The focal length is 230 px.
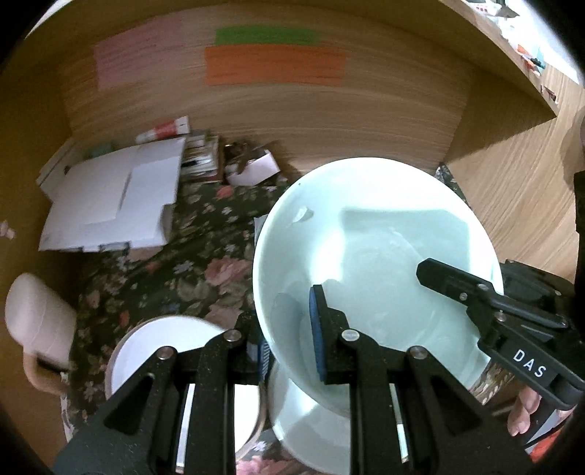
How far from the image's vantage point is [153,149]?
219 millimetres

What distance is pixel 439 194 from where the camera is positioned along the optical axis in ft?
0.412

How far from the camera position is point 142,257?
24.9 centimetres

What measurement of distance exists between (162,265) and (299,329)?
0.802 ft

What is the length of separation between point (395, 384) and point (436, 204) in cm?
11.8

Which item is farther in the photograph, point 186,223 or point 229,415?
point 186,223

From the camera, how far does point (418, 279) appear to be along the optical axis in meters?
0.131

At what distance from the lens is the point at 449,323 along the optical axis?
11.1 cm

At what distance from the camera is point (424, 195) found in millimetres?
132

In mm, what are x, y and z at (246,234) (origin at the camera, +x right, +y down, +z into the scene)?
(-68, -3, 332)

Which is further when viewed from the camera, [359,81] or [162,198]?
[359,81]

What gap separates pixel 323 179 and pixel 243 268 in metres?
0.204

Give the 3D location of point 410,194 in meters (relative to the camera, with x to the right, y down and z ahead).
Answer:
(0.080, -0.028, 0.136)

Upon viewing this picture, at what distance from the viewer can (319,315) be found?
0.089 m

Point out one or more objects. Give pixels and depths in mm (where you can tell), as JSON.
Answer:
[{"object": "wooden alcove", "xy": [329, 110], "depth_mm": 322}, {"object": "pale pink mug", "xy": [37, 318]}, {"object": "pale green bowl", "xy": [380, 234], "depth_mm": 149}, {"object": "white metal-rimmed dish", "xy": [161, 332]}]

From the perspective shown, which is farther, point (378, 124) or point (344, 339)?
point (378, 124)

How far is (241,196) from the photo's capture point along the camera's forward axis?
10.97 inches

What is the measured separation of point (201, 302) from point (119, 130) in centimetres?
29.7
